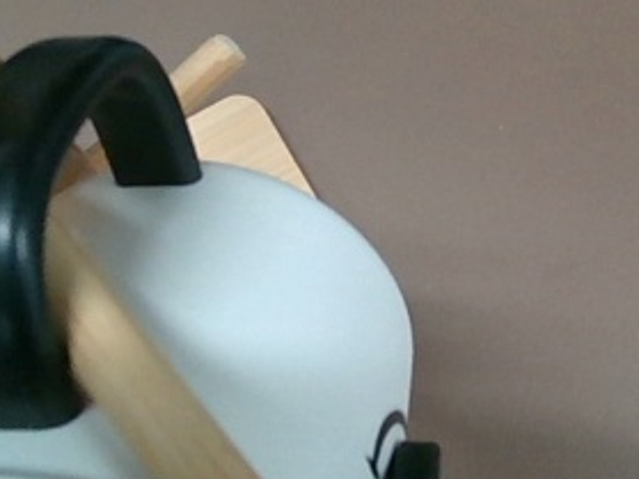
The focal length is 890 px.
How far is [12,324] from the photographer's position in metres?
0.110

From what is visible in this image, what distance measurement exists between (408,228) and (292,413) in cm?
31.7

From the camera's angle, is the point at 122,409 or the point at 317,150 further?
the point at 317,150

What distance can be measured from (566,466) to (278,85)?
0.785ft

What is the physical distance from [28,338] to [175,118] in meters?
0.052

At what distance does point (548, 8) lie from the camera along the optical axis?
1.527 ft

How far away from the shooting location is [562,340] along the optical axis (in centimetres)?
43.7

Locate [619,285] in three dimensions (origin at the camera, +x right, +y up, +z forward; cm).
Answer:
(15.3, -2.4, 44.0)

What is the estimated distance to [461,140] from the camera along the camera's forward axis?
45.5cm

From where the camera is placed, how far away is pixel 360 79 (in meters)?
0.461

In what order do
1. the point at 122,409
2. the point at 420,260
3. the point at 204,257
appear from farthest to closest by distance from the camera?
the point at 420,260 → the point at 204,257 → the point at 122,409

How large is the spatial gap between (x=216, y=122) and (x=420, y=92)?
0.105m

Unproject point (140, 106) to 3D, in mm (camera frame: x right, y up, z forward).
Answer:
(-28, 21, 145)

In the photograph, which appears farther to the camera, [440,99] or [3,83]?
[440,99]

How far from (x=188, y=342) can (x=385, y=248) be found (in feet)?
1.034

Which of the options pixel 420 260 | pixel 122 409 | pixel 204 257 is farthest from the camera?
pixel 420 260

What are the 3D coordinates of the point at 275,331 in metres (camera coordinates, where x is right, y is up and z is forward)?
(-0.007, -0.014, 0.144)

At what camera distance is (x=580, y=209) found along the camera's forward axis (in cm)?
44.7

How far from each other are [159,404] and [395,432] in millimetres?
55

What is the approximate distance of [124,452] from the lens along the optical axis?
116 mm

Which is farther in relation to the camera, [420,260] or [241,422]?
[420,260]

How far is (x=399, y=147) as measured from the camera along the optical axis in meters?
0.455

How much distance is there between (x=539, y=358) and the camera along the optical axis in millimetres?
436
